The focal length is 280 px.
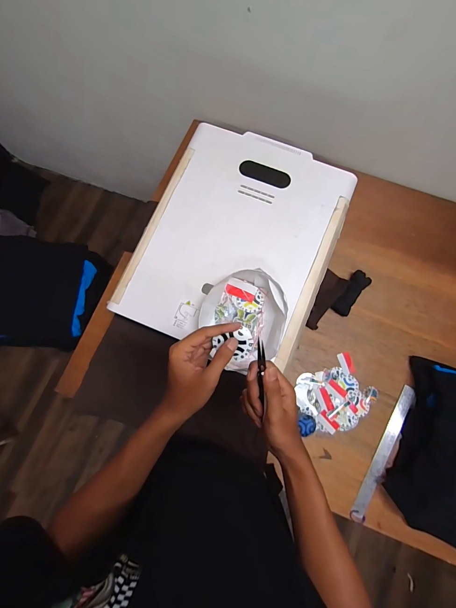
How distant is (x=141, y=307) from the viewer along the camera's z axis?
23.63 inches

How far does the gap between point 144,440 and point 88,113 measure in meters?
1.905

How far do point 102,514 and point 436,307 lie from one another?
2.822 ft

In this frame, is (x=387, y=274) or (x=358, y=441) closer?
(x=358, y=441)

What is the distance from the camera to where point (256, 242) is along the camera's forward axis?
2.080 ft

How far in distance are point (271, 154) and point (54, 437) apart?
1.594m

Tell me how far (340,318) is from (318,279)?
19.9 cm

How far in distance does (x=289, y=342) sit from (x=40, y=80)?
1.923m

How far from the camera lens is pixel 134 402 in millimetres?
667

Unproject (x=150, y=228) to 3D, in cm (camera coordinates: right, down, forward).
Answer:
(-17.6, -17.1, 63.8)

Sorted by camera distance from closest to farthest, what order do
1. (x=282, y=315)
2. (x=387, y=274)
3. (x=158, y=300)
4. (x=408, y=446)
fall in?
1. (x=282, y=315)
2. (x=158, y=300)
3. (x=408, y=446)
4. (x=387, y=274)

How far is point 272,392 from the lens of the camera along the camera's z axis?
1.218 feet

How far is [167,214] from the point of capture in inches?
25.25

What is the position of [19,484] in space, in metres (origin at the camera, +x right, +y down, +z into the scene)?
(-0.997, 0.863, 1.350)

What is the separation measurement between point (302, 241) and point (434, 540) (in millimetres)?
742

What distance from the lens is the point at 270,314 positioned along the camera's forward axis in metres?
0.578

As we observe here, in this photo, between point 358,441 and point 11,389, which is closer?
point 358,441

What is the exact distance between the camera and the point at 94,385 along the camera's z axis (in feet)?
2.235

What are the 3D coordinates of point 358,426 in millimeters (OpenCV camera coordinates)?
(320, 302, 695)

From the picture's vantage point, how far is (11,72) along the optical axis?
146.8 cm

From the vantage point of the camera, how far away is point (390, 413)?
704 mm

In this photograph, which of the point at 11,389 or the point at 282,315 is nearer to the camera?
the point at 282,315

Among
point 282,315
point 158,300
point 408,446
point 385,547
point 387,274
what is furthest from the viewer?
point 385,547
